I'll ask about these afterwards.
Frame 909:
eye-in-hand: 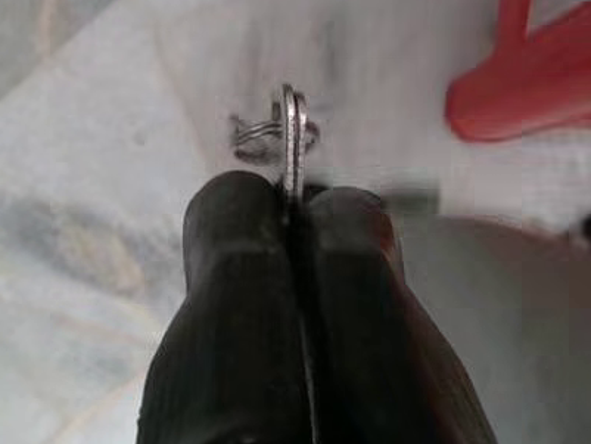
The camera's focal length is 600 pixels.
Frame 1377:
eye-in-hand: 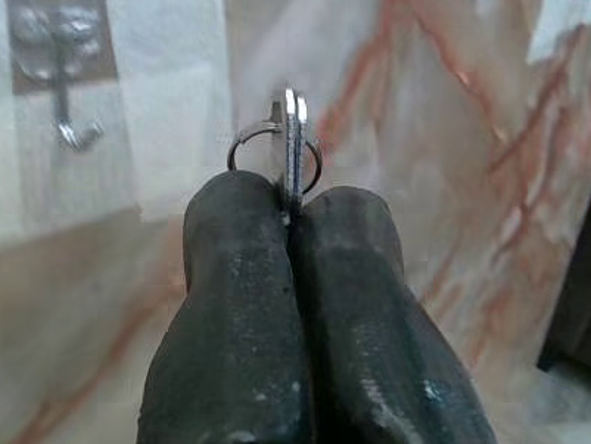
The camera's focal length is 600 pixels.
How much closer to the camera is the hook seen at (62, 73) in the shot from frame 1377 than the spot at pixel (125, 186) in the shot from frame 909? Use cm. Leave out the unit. 51.0
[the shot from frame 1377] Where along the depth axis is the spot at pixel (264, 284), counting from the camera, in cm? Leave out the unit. 6.9
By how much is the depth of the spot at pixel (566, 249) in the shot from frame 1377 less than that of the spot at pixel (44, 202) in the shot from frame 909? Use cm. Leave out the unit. 11.7
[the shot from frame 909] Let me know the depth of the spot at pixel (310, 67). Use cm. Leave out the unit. 62.7
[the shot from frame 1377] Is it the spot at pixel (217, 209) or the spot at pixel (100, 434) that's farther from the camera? spot at pixel (100, 434)
